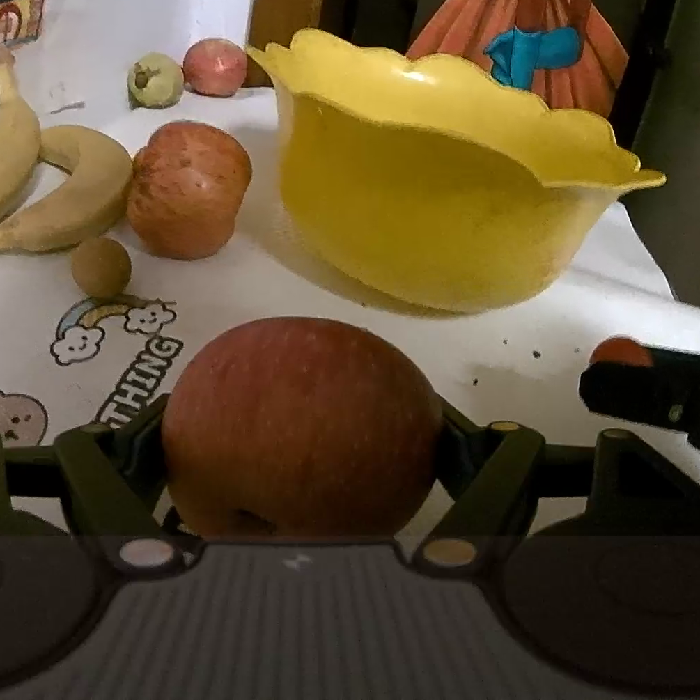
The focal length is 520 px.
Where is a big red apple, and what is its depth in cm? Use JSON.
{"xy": [299, 428], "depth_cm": 10.1}
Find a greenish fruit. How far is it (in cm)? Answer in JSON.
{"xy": [156, 82], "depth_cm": 42.9}
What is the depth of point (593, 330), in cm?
26.6
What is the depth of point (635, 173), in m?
0.217
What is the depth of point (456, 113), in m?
0.333
